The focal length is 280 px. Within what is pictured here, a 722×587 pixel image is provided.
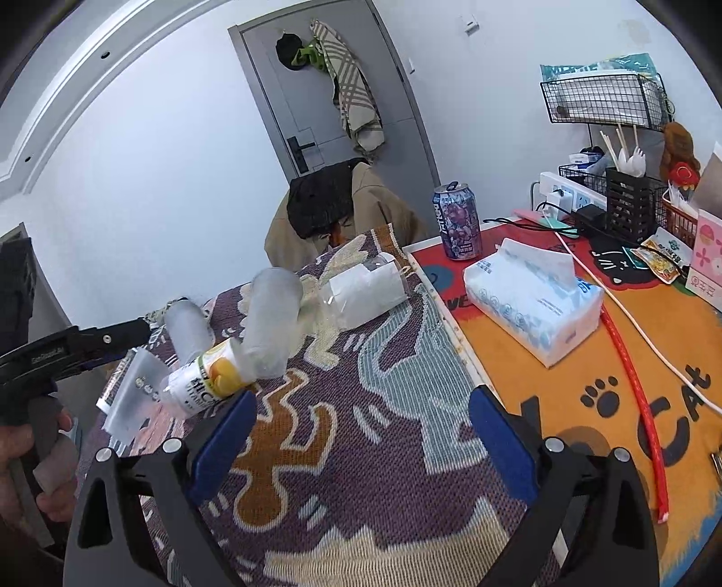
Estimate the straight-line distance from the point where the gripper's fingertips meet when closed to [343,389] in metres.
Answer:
0.151

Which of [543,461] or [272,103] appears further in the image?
[272,103]

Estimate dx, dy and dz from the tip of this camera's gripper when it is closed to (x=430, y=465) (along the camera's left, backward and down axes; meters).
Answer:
(-0.051, -0.048, 0.079)

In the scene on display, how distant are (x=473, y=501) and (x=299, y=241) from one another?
977 millimetres

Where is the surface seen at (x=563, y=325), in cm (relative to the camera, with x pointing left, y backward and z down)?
(-16.7, -18.4, 1.3)

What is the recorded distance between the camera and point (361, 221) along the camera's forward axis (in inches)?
31.48

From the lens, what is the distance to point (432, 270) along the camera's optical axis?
0.418 metres

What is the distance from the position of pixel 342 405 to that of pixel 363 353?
7.0 cm

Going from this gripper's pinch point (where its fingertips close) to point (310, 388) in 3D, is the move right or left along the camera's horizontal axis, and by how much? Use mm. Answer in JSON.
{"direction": "left", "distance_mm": 55}

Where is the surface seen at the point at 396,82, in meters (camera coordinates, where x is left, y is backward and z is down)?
(-0.215, -1.237, -1.356)

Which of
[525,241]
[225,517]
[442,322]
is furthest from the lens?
[525,241]

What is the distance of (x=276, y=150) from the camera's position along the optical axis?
1.384 metres

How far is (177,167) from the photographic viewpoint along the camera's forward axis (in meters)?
1.304

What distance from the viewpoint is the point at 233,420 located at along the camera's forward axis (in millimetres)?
90

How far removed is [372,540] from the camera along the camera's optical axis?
0.141 m

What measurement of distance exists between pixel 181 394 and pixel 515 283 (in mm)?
387

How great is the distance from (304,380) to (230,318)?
0.272 meters

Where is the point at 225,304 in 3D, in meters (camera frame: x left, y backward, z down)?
(0.267, -0.503, -0.009)

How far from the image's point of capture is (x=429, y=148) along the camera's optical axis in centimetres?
147.9

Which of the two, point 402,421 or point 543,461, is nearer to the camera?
point 543,461

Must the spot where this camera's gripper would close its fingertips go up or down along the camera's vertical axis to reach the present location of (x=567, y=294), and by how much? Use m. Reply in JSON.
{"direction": "up", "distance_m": 0.049}

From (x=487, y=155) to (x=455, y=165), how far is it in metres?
0.370

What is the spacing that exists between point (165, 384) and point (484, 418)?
347mm

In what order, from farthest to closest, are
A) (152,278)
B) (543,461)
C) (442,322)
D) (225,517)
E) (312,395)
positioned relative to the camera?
(152,278) → (442,322) → (312,395) → (225,517) → (543,461)

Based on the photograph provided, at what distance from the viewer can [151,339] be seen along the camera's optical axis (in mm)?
504

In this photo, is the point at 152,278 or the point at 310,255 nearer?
the point at 310,255

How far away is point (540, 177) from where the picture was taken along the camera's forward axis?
0.446m
